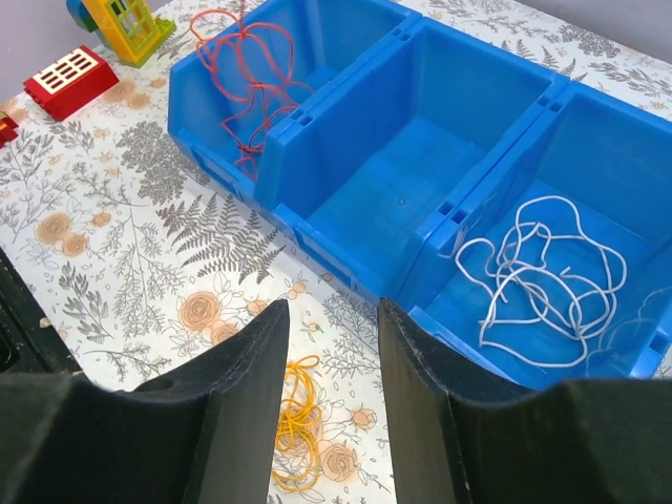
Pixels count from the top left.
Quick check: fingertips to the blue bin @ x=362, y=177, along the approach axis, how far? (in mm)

Looks like 274 millimeters.

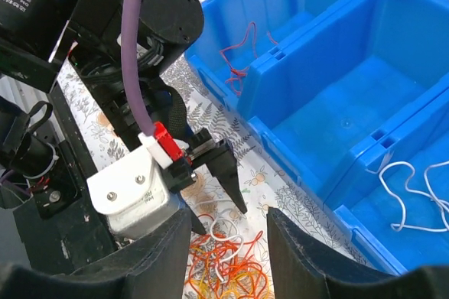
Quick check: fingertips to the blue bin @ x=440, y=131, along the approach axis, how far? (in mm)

Looks like 180 millimeters.

